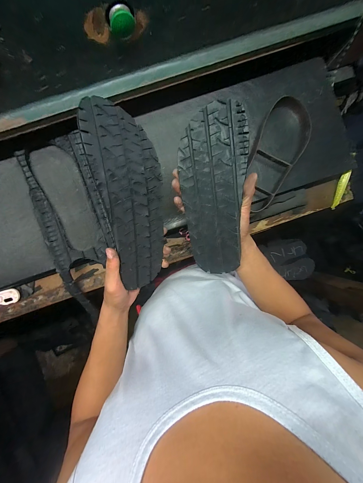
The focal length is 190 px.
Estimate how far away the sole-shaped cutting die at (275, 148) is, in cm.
48.2
